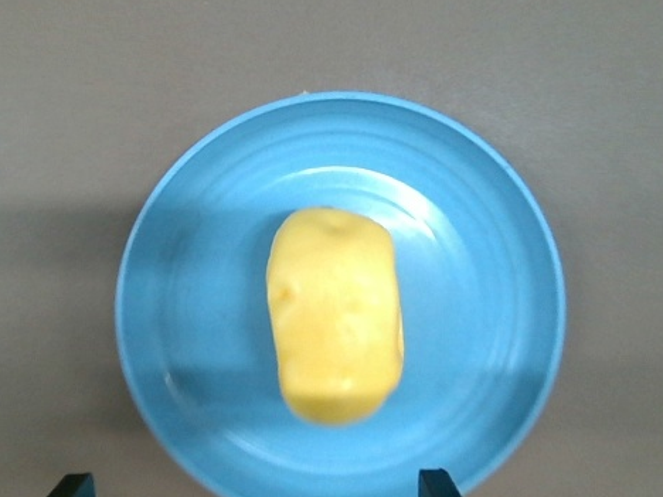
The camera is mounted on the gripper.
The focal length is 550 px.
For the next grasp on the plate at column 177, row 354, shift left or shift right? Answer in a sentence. I'd say left.
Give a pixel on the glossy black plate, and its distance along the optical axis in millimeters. The camera can't see the glossy black plate from here.
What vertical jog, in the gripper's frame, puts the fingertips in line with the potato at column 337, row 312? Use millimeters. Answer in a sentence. Moving 43 millimeters up aligns it.
